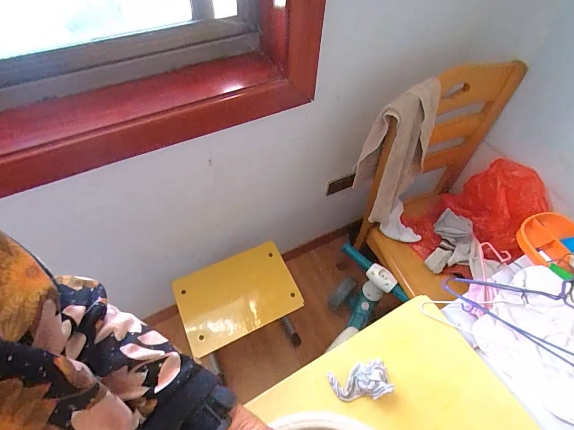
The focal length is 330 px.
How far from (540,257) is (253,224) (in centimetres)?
77.8

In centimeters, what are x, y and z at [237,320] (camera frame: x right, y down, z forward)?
(-14.1, 30.3, 94.6)

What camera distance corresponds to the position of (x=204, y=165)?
0.776 m

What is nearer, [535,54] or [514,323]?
[514,323]

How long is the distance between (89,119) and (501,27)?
2.787 feet

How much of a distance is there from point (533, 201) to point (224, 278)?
2.936 ft

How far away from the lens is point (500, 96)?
0.877 meters

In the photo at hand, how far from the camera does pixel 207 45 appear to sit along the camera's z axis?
0.651 metres

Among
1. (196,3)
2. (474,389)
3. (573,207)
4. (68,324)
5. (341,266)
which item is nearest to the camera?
(68,324)

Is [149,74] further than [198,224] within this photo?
No

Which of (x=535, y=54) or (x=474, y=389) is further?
(x=535, y=54)

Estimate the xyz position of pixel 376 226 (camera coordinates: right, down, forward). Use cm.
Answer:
(28.5, 3.6, 105.4)

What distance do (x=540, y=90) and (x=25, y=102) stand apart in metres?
1.143

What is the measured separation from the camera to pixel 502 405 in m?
0.553

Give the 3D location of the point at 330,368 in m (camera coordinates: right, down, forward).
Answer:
(0.077, 0.267, 0.575)

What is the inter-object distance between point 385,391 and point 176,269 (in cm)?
74.6

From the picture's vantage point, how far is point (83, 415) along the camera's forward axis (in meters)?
0.248

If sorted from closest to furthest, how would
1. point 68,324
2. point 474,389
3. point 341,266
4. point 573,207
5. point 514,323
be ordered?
point 68,324 → point 474,389 → point 514,323 → point 573,207 → point 341,266

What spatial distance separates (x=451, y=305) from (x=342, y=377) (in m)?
0.279

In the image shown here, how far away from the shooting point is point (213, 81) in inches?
26.29

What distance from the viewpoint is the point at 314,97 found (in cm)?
75.0

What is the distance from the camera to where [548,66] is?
80.4 cm

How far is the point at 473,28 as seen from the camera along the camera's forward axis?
69.0cm
